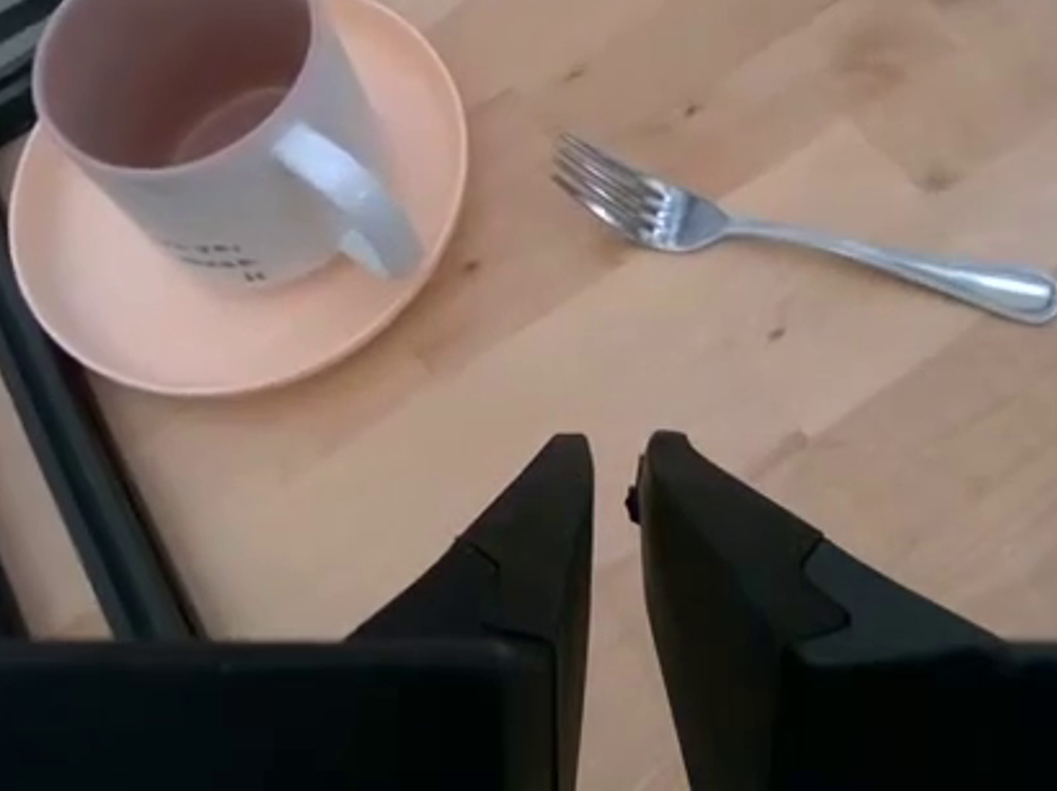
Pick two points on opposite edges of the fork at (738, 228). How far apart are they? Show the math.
True size ≈ 18.9 cm
Opposite edges: (554, 175), (1050, 319)
Apparent size = √((1050 - 554)² + (319 - 175)²) = 516 px
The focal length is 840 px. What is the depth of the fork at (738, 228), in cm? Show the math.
Distance = focal length · true size / apparent size = 840 · 18.9 / 516 = 30.8 cm
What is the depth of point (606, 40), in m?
0.36
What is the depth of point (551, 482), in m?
0.09
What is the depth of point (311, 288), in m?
0.32
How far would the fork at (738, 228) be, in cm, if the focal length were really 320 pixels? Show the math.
Distance = focal length · true size / apparent size = 320 · 18.9 / 516 = 11.7 cm
